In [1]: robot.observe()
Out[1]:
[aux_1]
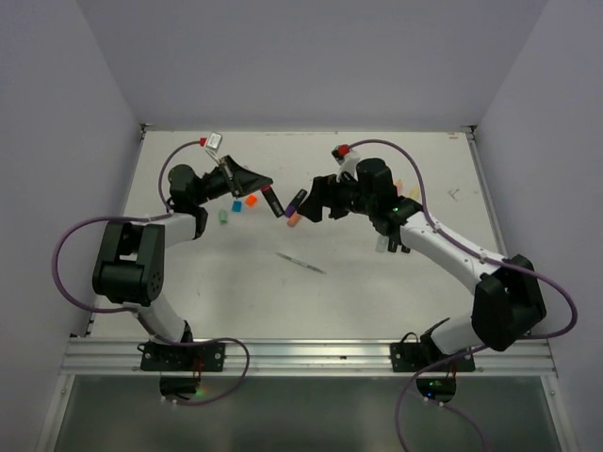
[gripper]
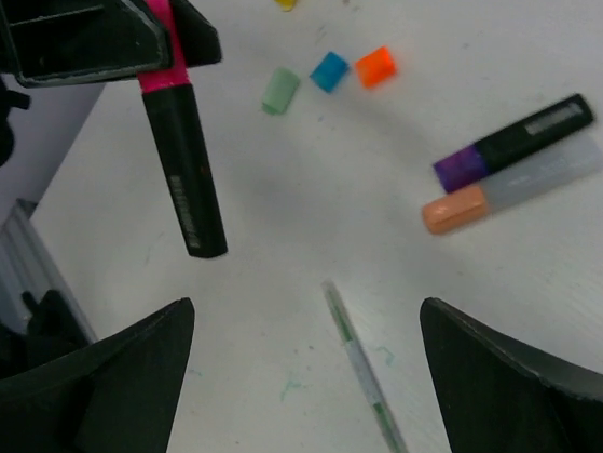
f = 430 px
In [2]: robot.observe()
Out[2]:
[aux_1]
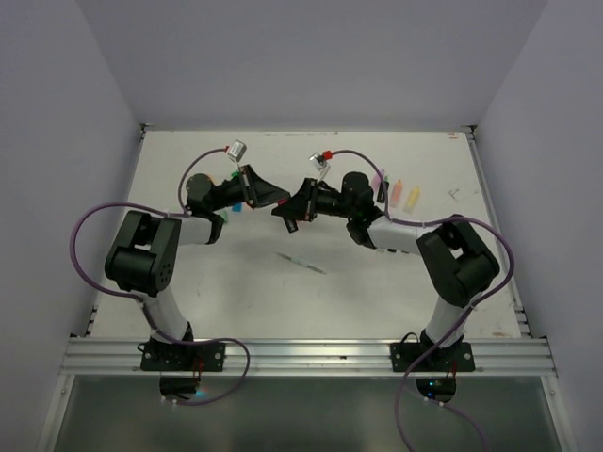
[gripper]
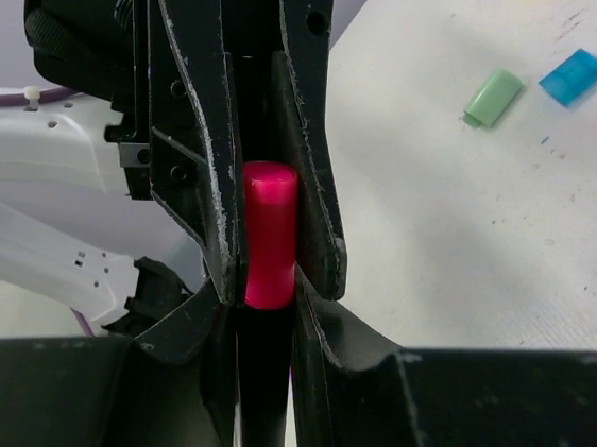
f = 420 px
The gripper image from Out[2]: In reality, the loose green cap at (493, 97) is 1 inch wide.
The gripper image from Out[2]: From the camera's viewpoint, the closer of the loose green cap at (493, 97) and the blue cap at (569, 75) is the blue cap.
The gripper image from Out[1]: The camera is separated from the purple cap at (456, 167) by 12 inches.
